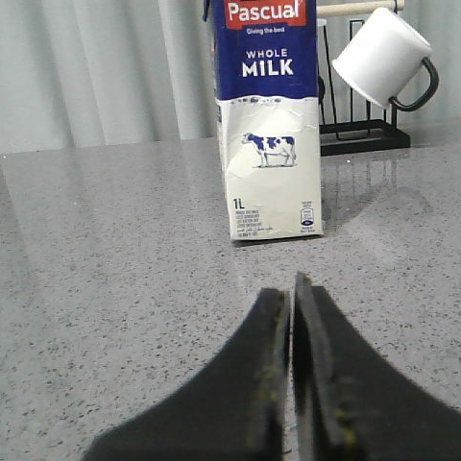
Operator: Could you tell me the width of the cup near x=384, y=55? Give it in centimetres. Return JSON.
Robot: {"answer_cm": 11.4}
